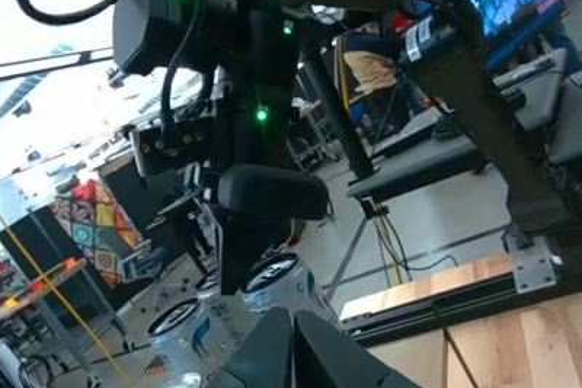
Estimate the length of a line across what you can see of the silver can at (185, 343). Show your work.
Actual size ≈ 5.5 cm
Opposite edges: (165, 360), (217, 318)
Size in pixels = √((217 − 165)² + (360 − 318)²) = 67 px
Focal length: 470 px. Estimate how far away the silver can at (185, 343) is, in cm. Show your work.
Depth = focal length × actual size / size in pixels = 470 × 5.5 / 67 = 38.6 cm
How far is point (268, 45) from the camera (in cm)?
31.5
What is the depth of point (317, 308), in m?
0.32
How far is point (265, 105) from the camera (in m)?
0.32
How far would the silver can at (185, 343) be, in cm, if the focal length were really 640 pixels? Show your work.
Depth = focal length × actual size / size in pixels = 640 × 5.5 / 67 = 52.5 cm
